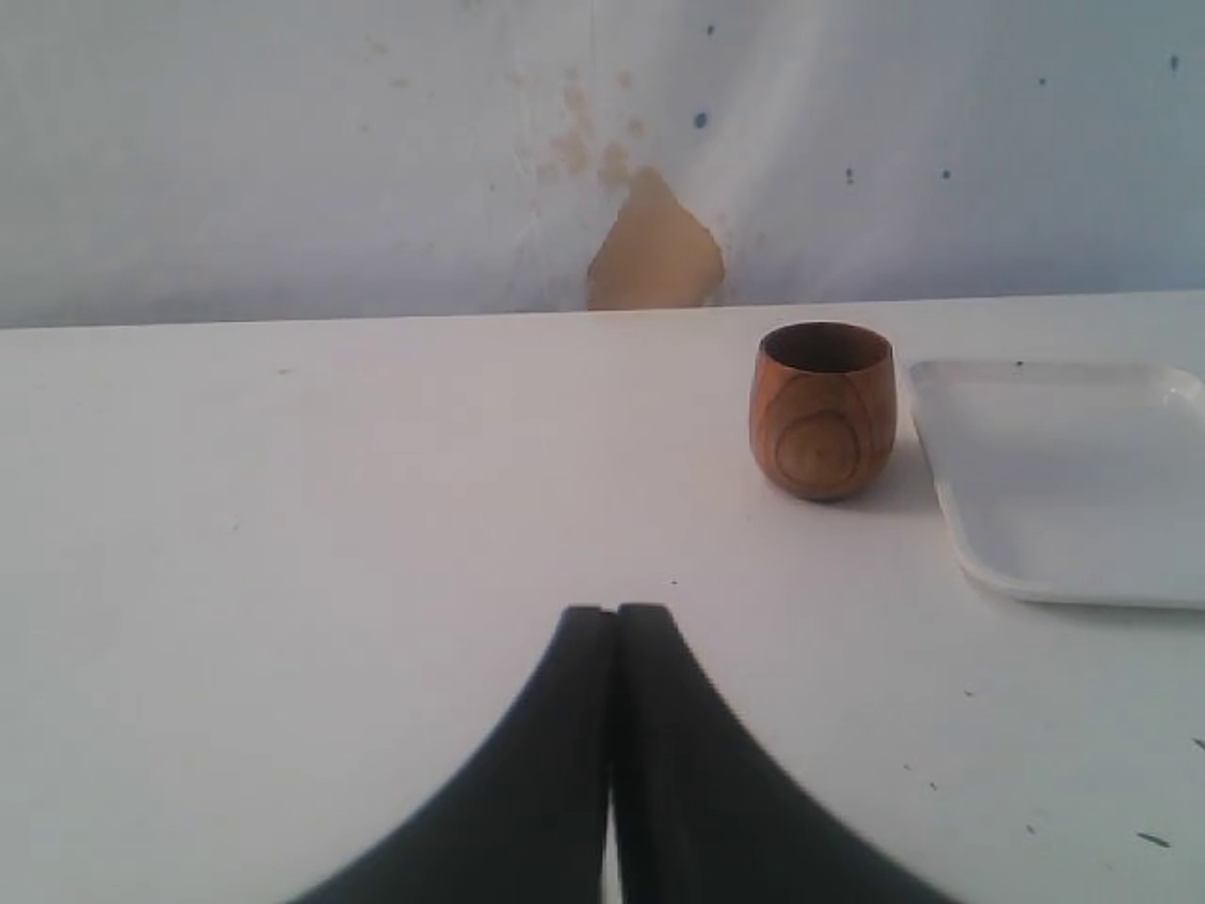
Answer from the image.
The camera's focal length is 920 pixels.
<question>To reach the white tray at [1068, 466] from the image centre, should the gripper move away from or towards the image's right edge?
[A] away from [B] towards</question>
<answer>B</answer>
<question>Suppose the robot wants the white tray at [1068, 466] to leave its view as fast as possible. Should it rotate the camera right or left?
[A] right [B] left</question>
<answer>B</answer>
